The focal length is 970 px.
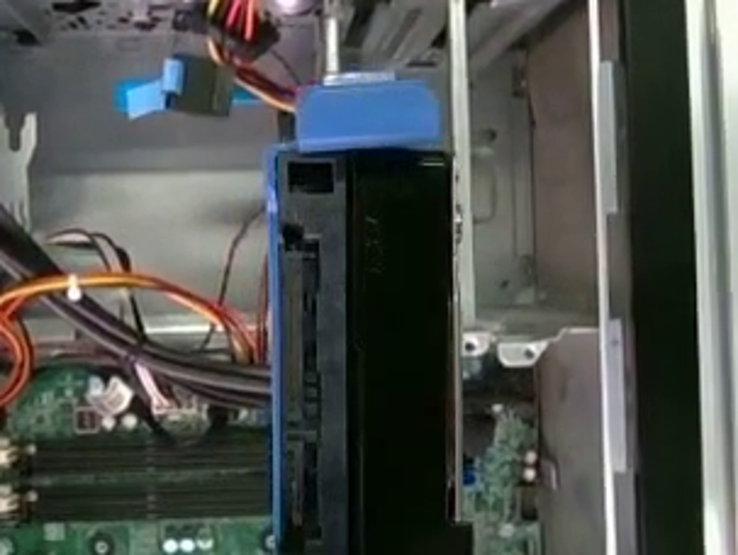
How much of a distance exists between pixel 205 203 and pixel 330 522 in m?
0.330

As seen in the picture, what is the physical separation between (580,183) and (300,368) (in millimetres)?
261

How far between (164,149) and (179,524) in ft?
0.555

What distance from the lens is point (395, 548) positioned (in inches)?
5.03

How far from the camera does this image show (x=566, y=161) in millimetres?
385

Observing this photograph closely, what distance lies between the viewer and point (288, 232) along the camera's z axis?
0.126 m

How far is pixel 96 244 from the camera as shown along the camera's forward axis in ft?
1.246

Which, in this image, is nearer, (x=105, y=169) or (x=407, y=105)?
(x=407, y=105)

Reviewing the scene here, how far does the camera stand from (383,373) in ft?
0.416

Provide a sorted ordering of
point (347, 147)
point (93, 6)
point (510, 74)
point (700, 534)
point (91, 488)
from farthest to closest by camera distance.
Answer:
point (510, 74) → point (91, 488) → point (93, 6) → point (700, 534) → point (347, 147)

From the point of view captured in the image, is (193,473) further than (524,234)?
No

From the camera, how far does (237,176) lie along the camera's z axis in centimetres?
44.4

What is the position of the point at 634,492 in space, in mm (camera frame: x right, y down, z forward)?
(77, 63, 288)

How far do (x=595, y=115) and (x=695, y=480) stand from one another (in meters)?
0.110

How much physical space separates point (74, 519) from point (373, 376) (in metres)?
0.327

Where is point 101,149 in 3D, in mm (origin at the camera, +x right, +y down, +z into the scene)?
(-124, -59, 436)

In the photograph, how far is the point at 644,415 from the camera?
285 millimetres

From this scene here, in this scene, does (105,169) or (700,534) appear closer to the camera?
(700,534)

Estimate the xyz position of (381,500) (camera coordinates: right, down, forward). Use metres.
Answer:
(0.001, 0.029, 0.127)

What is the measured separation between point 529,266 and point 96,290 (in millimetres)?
198

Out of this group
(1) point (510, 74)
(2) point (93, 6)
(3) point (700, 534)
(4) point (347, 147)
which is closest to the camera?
(4) point (347, 147)

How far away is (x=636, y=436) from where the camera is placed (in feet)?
0.937

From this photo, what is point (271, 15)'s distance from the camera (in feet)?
1.291
